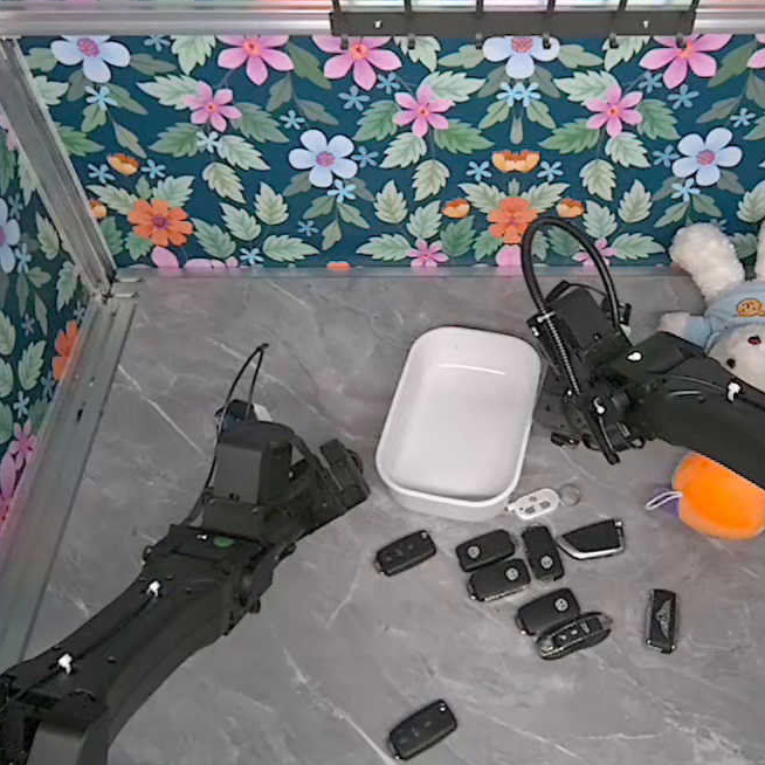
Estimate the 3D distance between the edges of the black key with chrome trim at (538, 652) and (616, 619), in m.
0.09
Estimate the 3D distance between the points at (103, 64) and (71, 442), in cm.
46.3
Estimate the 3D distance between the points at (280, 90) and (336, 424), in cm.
41.3
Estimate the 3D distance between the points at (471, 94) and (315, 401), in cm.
42.9
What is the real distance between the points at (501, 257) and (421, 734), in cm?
66.2
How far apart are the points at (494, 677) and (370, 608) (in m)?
0.15
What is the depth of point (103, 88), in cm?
103.5
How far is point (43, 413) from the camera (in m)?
1.13
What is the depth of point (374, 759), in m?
0.82
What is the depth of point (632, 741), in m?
0.83
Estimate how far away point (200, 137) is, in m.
1.09
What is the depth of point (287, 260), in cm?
125.3
